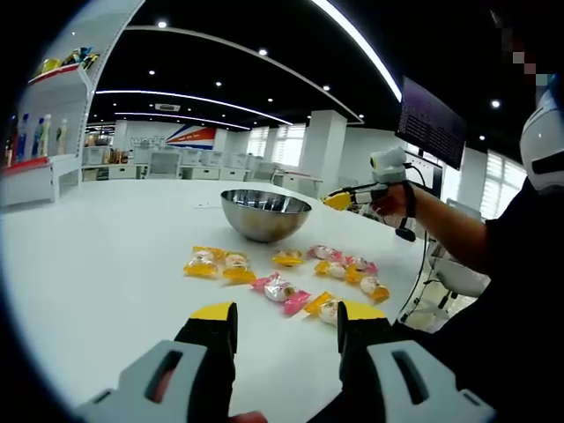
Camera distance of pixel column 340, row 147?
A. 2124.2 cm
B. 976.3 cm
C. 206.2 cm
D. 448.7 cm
D.
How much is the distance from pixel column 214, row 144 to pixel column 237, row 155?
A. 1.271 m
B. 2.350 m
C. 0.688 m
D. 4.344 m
D.
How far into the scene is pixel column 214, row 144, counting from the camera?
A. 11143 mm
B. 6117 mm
B.
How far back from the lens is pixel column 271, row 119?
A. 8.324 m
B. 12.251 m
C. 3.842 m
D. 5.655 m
D.
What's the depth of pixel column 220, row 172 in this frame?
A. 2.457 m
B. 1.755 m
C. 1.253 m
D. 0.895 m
A.
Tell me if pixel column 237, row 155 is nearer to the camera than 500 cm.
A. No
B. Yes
B.
